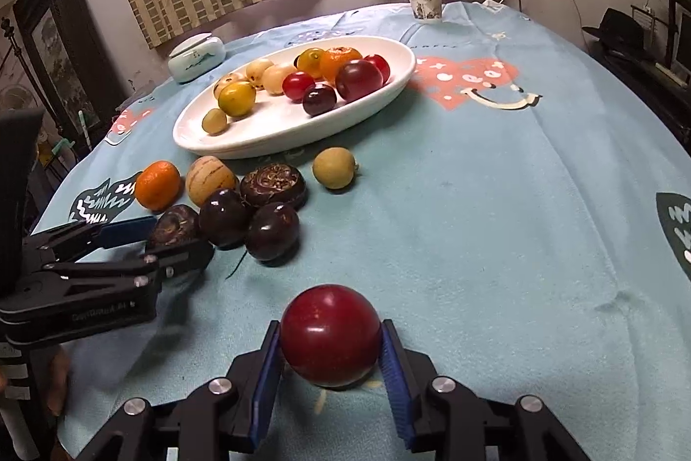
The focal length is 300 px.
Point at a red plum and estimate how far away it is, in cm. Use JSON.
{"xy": [330, 334], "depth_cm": 9.8}
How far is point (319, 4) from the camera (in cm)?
90.2
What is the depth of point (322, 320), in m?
0.101
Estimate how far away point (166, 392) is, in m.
0.127
